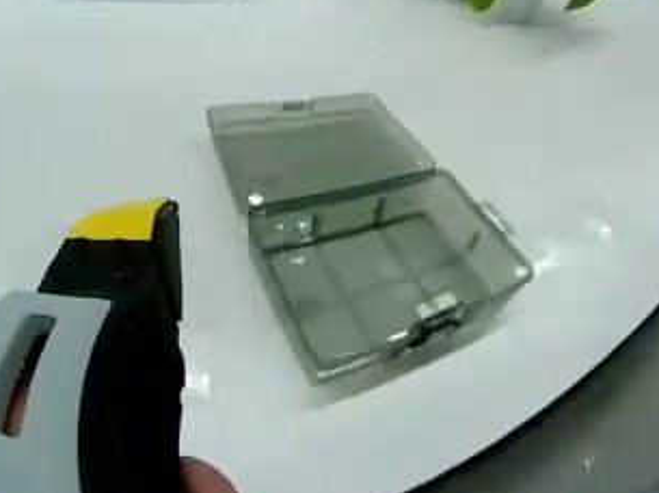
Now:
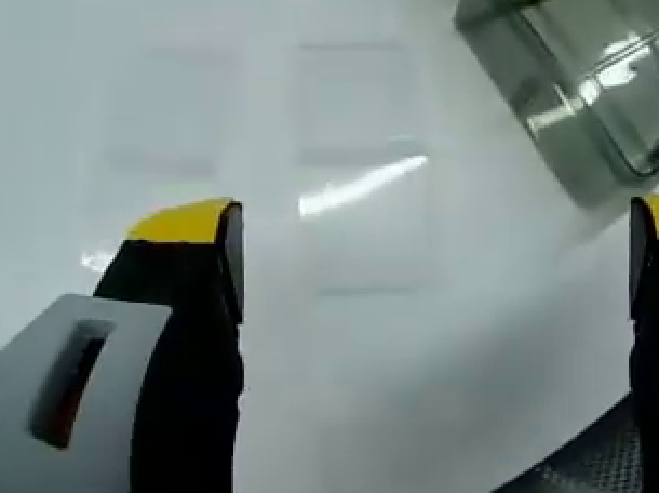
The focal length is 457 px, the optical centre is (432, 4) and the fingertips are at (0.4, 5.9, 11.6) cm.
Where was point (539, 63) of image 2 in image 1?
[280, 294]
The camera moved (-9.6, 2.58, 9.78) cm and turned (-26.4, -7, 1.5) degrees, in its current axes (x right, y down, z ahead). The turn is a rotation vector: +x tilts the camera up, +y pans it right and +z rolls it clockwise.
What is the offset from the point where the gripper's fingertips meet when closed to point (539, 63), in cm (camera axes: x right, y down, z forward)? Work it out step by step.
In image 1: (280, 294)
Lens distortion: too large to triangulate
Depth ≈ 16.9 cm
Right of the camera = (x − centre x) × depth ÷ focal length = (539 − 432) × 16.9 ÷ 457 = 4.0 cm
Down from the camera = (y − centre y) × depth ÷ focal length = (63 − 4) × 16.9 ÷ 457 = 2.2 cm
From the fingertips = (right, down, depth) − fingertips = (4.0, 2.2, 16.9) − (0.4, 5.9, 11.6) = (3.6, -3.7, 5.3) cm
Is that point where the fingertips would close? no
